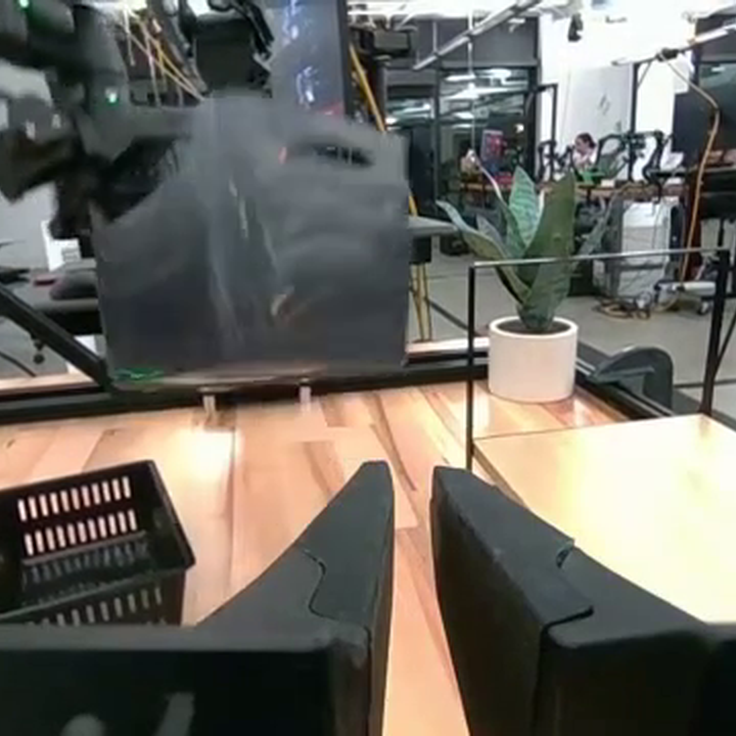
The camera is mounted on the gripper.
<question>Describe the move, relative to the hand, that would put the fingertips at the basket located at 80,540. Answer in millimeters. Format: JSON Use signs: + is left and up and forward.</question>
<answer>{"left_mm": 201, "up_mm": -216, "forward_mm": 293}</answer>
